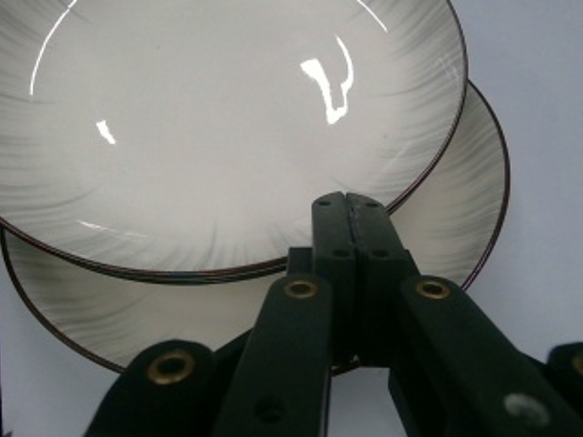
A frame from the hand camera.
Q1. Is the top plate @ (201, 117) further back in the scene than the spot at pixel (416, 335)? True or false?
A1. True

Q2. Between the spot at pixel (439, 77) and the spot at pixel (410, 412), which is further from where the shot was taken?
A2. It would be the spot at pixel (439, 77).

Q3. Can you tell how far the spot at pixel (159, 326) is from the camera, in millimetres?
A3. Looks like 119 mm.

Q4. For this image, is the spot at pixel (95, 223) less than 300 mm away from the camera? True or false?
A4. True

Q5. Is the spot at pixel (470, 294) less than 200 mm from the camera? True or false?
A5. True

